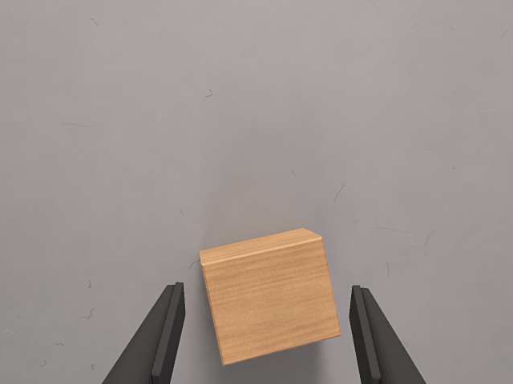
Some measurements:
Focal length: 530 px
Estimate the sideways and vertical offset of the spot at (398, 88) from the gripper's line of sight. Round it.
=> 0.06 m right / 0.03 m up
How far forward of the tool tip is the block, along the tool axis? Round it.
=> about 0.03 m
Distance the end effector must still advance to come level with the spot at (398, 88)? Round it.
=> about 0.11 m
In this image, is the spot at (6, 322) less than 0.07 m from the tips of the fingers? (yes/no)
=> no
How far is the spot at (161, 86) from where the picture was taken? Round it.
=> about 0.24 m
